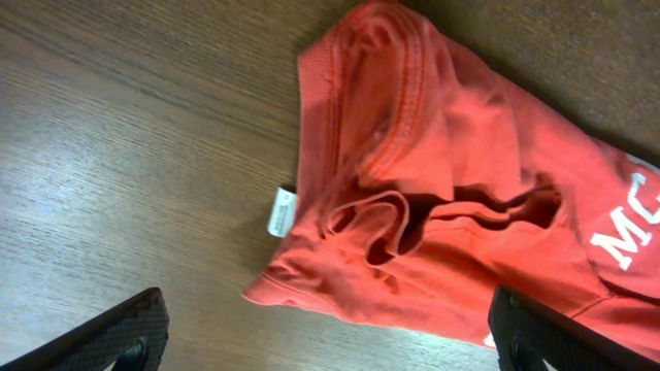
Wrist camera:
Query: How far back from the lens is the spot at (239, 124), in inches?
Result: Approx. 7.5 in.
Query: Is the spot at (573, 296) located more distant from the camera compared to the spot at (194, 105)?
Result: Yes.
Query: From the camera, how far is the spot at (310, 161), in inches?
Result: Approx. 7.7 in.
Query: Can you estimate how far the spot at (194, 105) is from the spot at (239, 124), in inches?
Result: Approx. 1.0 in.
